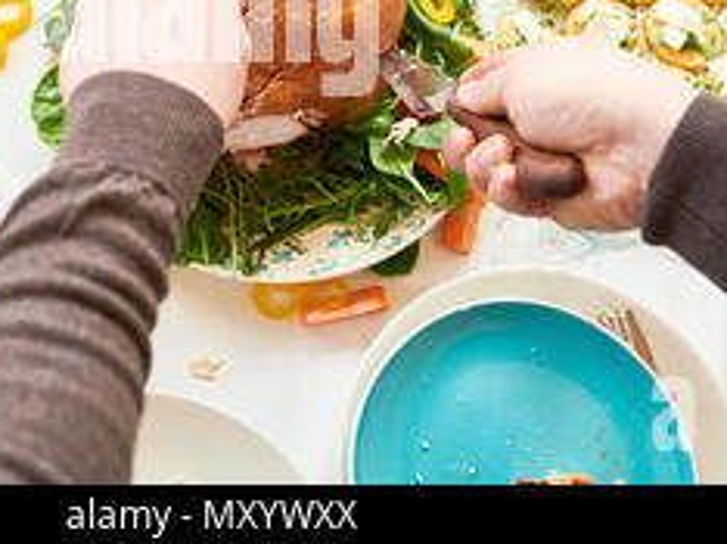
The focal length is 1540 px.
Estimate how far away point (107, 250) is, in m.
0.853
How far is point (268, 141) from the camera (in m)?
1.120
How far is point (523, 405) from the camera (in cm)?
105.6
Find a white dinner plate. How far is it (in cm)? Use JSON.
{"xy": [582, 303], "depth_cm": 107.1}
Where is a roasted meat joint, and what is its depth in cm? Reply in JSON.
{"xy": [315, 20], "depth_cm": 108.6}
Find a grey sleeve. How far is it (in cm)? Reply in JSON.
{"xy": [63, 303], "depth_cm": 83.2}
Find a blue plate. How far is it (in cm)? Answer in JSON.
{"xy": [517, 405], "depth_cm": 105.6}
